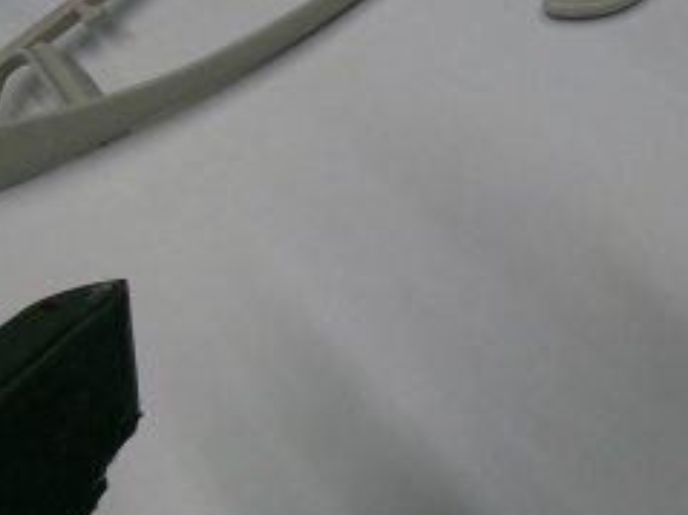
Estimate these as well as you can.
Input: Depth estimate for the surface at (516, 292), please.
Output: 6.5 in
Input: What's the length of the vector from the surface at (657, 510) to the surface at (93, 44)?
Output: 9.8 in
Input: For this image, is the camera closer to the surface at (21, 499) or not, when compared with the surface at (4, 27)? Return a boolean.
Output: true
Input: Tell me whether the surface at (657, 510) is closer to the camera than the surface at (205, 456). Return a boolean.
Output: true
Input: How far away from the viewer does the surface at (93, 44) sit?
Output: 10.0 in
Input: For this image, determine the depth of the surface at (312, 504).
Output: 5.7 in
